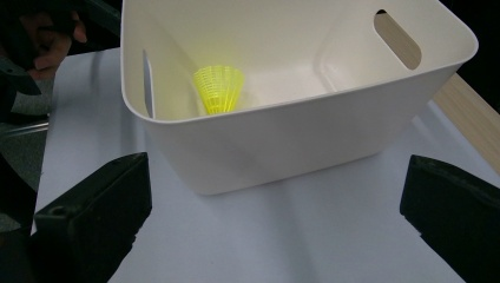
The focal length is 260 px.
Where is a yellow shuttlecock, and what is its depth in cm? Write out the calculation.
Pixel: (218, 89)
Edges: (197, 92), (241, 85)
Size in the image = sqrt((241 - 197)^2 + (92 - 85)^2) = 45 px
Actual size: about 5.5 cm
Depth = focal length * actual size / size in the image = 260 * 5.5 / 45 = 31.8 cm
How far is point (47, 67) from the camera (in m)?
0.28
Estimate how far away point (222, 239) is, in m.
0.26
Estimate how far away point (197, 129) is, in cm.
16.0
